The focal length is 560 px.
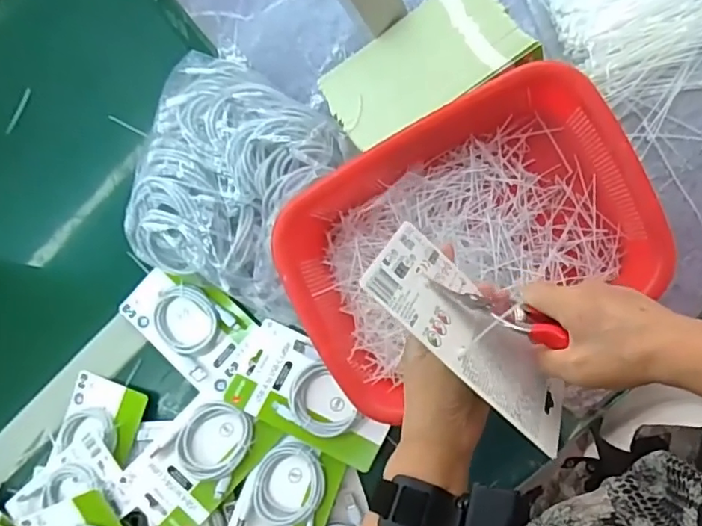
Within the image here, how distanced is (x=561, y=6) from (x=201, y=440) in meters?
0.60

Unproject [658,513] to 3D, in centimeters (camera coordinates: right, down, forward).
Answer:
(16.6, 13.7, 27.5)

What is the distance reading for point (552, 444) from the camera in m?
0.37

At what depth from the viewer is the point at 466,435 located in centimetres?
38.0

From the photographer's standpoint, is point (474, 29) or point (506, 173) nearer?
point (474, 29)

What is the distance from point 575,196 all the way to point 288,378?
36.4cm

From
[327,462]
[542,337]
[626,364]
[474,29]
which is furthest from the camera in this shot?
[327,462]

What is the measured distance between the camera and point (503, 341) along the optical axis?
39.5 cm

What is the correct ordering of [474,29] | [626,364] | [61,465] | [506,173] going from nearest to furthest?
[626,364] < [474,29] < [506,173] < [61,465]

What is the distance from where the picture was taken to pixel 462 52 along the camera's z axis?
495mm

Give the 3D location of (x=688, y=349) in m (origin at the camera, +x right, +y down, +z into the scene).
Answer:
(0.208, 0.053, 0.312)

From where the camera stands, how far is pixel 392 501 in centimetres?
35.3

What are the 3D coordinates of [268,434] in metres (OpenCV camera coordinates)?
(-0.087, 0.191, 0.644)

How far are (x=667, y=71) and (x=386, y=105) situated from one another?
28.2 centimetres

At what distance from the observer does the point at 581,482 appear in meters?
0.38

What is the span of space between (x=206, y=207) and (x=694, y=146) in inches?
19.79

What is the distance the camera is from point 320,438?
60.9 cm

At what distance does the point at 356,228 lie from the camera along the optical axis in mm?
595

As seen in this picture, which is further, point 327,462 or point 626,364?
point 327,462

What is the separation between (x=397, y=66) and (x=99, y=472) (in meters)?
0.54

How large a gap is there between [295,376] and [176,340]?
14.7 cm

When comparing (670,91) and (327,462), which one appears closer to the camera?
(670,91)

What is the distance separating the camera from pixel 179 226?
61.5 cm
